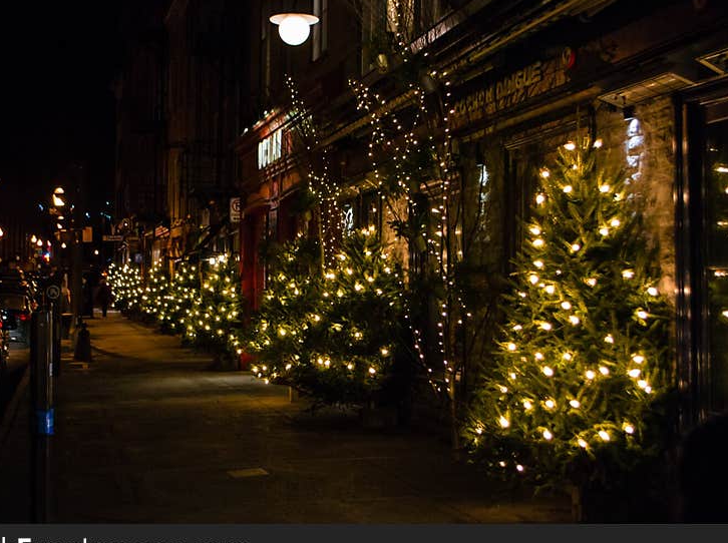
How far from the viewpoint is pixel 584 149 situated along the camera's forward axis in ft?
27.4

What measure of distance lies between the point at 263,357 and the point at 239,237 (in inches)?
523

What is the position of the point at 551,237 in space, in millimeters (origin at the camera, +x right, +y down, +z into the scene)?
(1520, -273, 8027)

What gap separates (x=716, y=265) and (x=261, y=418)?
7.41m

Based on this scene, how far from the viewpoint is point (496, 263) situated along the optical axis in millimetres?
11270

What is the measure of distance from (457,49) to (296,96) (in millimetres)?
5593

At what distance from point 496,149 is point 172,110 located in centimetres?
3100

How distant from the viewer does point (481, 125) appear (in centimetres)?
1153

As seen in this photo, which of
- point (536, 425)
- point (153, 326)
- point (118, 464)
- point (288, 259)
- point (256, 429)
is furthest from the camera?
point (153, 326)

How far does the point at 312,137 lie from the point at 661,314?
898 centimetres

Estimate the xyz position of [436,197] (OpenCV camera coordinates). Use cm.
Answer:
(86, -87, 1165)

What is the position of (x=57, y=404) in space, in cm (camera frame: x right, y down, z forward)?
(-478, 207, 1549)

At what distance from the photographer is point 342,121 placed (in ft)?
53.3

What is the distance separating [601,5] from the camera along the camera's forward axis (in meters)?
8.89

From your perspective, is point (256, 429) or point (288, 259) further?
point (288, 259)

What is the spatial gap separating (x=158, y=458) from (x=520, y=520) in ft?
14.3

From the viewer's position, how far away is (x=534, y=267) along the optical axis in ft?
27.1

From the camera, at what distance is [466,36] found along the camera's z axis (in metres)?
11.2

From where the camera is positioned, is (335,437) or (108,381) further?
(108,381)

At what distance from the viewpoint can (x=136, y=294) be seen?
4117 centimetres

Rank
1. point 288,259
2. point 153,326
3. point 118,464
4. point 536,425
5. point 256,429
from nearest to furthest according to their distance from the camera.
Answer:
point 536,425, point 118,464, point 256,429, point 288,259, point 153,326

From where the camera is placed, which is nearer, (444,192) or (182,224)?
(444,192)

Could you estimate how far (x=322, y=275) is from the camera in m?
14.7
